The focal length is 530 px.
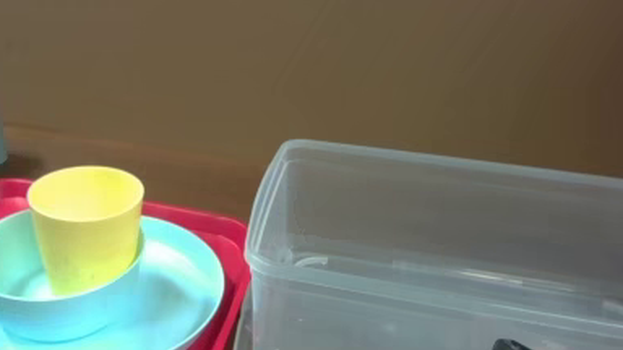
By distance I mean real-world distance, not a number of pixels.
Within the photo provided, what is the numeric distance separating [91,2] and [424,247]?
0.454 meters

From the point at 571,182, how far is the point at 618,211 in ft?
0.136

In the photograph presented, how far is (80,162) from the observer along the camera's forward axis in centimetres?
58.6

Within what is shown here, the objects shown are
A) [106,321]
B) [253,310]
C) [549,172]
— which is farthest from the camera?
[549,172]

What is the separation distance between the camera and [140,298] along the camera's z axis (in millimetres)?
373

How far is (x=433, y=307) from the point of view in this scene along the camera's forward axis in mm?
270

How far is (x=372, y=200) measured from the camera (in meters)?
0.444

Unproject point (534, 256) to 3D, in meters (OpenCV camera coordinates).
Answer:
(0.177, 0.066, 0.455)

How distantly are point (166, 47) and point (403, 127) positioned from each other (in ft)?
0.941

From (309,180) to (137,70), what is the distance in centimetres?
30.4

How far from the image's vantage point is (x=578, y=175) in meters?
0.429

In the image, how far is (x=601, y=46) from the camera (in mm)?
553

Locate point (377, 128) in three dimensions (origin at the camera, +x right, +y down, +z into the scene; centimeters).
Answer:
(7.2, -5.3, 61.5)

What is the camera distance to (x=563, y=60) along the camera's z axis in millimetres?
563

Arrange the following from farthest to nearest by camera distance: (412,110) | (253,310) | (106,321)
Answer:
1. (412,110)
2. (106,321)
3. (253,310)

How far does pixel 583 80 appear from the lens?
569 millimetres

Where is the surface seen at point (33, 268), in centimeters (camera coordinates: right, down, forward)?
(-20.9, 7.1, 37.1)

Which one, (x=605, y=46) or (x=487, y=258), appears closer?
(x=487, y=258)

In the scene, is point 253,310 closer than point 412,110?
Yes

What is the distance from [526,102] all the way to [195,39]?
36.3cm

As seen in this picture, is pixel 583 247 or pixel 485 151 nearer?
pixel 583 247

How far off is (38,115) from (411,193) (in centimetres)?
50.2

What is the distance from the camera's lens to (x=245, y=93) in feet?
2.010
